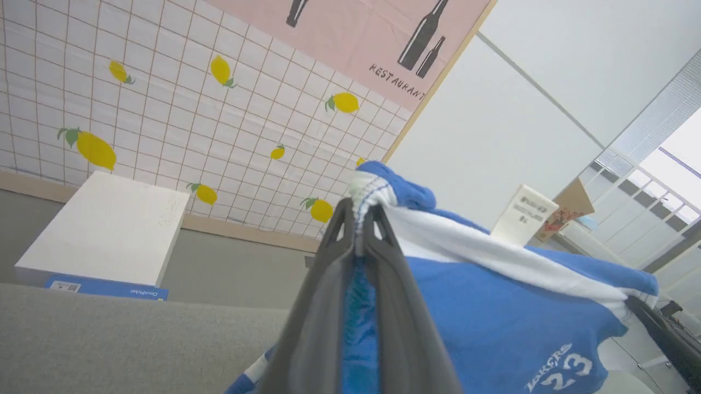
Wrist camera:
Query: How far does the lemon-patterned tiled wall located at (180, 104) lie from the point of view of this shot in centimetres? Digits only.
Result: 58.1
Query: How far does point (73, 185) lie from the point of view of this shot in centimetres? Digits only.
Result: 64.1
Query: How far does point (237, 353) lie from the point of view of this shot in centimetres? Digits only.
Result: 30.6
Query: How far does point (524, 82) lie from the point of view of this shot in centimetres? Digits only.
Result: 93.3
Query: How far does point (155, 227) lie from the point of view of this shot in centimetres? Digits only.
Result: 60.4
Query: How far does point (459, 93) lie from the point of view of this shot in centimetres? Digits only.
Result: 90.2
